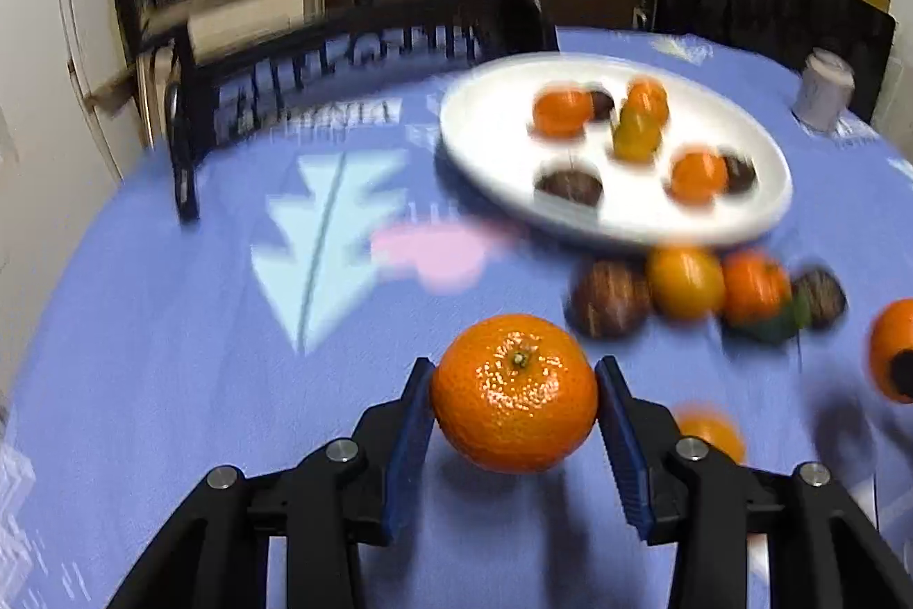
[request] Give your best guess for how wide the round orange mandarin is.
[reply] 4.2 centimetres
[request] Which is closer to the camera if you compare the blue patterned tablecloth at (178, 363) and the round orange mandarin?
[reply] the round orange mandarin
